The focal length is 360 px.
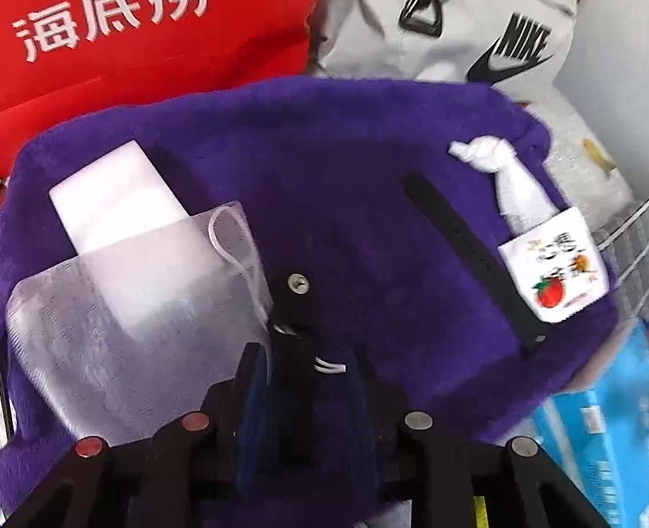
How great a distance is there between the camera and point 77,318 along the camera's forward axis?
10.4 centimetres

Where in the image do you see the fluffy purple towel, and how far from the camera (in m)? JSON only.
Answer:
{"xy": [358, 186], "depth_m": 0.205}

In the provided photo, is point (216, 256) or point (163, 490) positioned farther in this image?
point (216, 256)

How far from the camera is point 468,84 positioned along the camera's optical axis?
0.772 ft

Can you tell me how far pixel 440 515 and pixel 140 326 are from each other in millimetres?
115

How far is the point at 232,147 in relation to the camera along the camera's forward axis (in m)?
0.190

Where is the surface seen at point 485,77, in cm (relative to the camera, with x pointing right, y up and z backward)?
(13.1, 14.9, -23.6)

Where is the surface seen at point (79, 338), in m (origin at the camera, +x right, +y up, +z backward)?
(-0.087, -0.027, -0.103)

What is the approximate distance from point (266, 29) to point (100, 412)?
19.9 centimetres

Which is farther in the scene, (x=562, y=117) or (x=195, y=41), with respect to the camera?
(x=562, y=117)

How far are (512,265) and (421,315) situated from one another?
0.081 meters

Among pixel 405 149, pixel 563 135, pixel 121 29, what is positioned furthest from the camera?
pixel 563 135

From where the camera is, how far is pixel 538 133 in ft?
0.746

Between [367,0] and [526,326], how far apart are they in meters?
0.229

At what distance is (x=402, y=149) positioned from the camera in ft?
0.740

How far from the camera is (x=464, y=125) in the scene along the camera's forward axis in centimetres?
23.6

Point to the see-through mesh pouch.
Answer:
(126,302)

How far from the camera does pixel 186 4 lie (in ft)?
0.416

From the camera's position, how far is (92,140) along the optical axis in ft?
0.478
